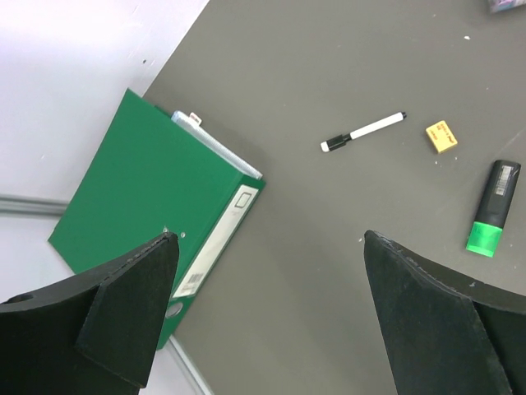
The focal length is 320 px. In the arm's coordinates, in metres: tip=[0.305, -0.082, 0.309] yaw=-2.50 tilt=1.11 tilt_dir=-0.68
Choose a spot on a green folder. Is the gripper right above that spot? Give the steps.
Green folder: at (159, 176)
Going straight down, the gripper lands at: (374, 251)
Offset right in the picture ≈ -0.284 m
Offset up in the picture ≈ 0.110 m
Picture right, in the arm's axes = (cos(yaw), sin(yaw)) = (cos(-2.50), sin(-2.50)) = (-0.801, -0.598)
Picture up, in the arm's axes = (-sin(yaw), cos(yaw)) = (0.598, -0.801)
Move = offset right * picture right + offset up * picture up = -0.284 * (-0.801, -0.598) + 0.110 * (0.598, -0.801) = (0.293, 0.082) m
Goal = tip + move = (0.305, -0.082) + (0.293, 0.082) = (0.598, 0.000) m
Distance to move = sqrt(0.293^2 + 0.082^2) = 0.304 m
Lined up (within 0.02 m)? 0.304 >= 0.02, so no
